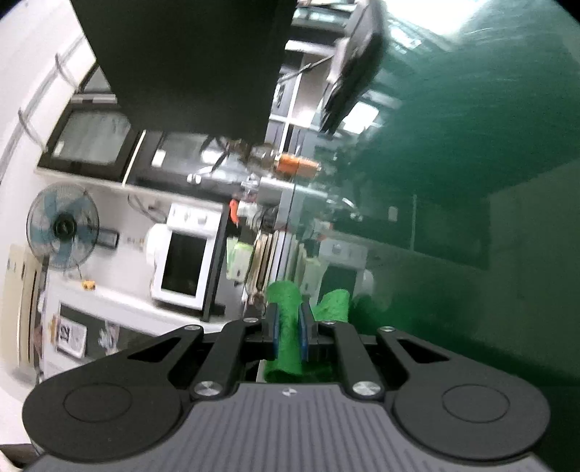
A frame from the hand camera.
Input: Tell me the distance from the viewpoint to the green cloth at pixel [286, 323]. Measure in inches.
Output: 5.2 inches
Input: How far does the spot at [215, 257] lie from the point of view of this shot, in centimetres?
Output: 114.4 centimetres
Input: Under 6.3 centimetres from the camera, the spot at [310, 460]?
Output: Yes
